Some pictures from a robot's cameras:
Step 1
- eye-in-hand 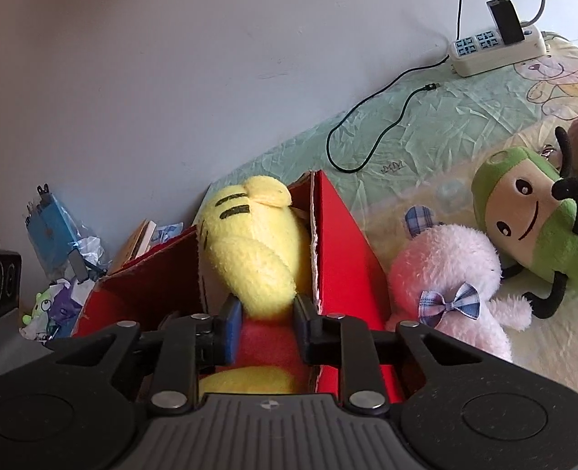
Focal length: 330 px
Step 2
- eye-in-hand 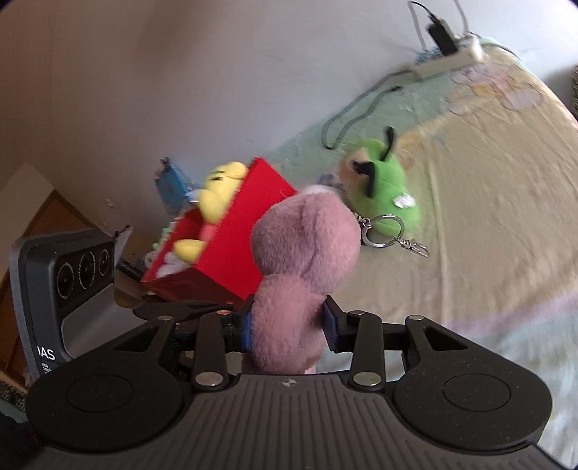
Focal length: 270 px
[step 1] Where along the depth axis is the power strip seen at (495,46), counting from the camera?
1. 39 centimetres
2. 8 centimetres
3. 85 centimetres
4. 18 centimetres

1. 39 centimetres

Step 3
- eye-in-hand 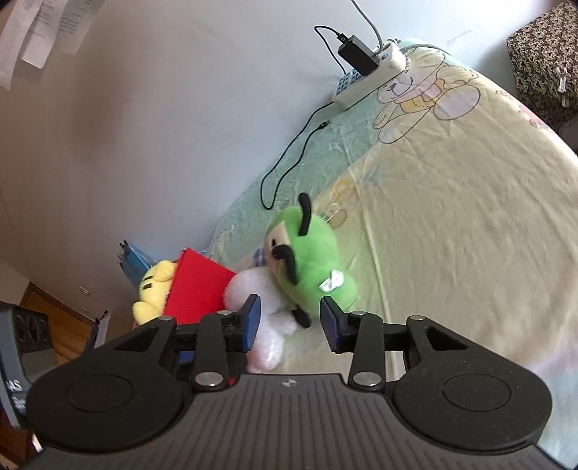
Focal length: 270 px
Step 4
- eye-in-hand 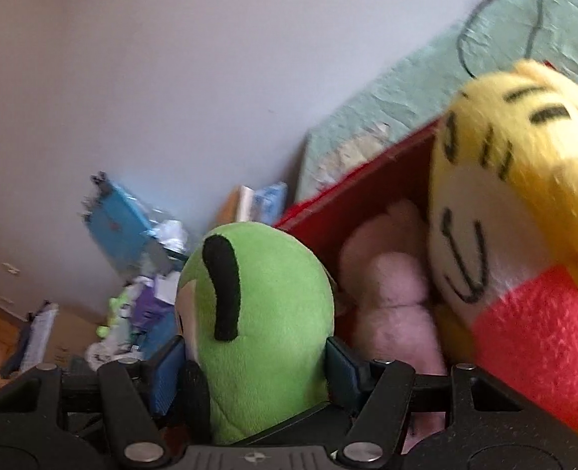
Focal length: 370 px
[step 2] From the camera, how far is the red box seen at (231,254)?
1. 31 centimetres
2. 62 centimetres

1. 31 centimetres

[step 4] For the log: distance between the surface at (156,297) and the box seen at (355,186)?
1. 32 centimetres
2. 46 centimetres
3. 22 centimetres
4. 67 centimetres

4. 67 centimetres

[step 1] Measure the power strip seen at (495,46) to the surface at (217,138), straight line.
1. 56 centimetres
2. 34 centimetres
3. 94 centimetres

1. 56 centimetres

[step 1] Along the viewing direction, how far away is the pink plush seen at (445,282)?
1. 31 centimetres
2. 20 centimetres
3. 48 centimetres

2. 20 centimetres

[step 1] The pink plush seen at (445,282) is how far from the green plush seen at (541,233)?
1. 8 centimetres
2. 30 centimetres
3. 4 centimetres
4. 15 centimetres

1. 8 centimetres

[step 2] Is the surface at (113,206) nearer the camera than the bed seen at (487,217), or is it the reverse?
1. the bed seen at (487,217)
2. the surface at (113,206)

1. the bed seen at (487,217)

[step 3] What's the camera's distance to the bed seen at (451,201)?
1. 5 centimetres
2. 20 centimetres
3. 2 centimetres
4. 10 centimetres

2. 20 centimetres

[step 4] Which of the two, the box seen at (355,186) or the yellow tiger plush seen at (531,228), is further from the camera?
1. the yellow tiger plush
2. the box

2. the box

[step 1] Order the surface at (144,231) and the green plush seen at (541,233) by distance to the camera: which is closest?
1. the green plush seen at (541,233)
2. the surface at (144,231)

1. the green plush seen at (541,233)

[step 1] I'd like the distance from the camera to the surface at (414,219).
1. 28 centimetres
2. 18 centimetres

1. 28 centimetres

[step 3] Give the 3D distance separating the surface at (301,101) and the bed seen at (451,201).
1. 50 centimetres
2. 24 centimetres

1. 50 centimetres

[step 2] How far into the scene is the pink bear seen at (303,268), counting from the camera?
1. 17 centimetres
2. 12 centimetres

2. 12 centimetres

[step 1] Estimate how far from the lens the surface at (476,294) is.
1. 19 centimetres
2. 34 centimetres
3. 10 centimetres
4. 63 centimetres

1. 19 centimetres

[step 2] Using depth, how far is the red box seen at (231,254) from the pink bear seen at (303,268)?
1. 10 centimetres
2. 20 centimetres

2. 20 centimetres

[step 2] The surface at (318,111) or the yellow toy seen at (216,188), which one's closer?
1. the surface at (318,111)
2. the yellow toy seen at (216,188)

2. the yellow toy seen at (216,188)

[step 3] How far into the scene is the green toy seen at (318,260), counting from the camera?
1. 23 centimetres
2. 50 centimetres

1. 23 centimetres

